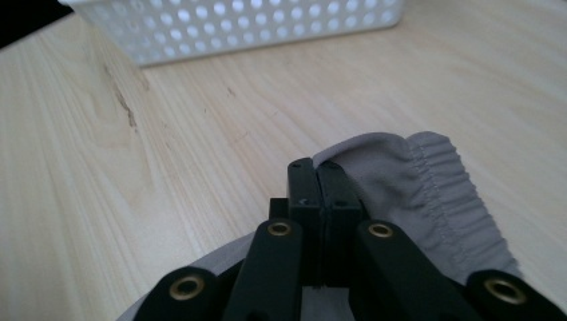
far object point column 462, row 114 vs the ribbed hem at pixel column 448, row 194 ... point column 462, row 114
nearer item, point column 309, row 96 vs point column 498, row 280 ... point column 498, row 280
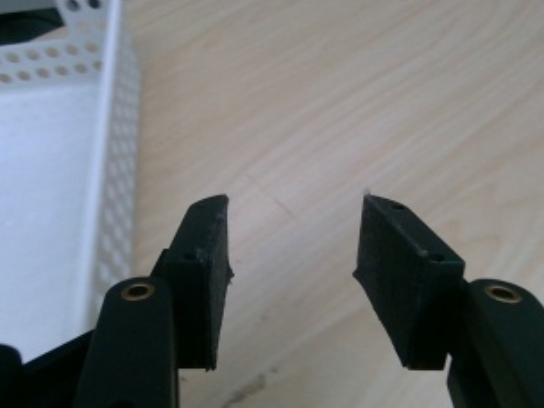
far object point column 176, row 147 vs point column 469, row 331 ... point column 176, row 147
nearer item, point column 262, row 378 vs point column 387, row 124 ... point column 262, row 378
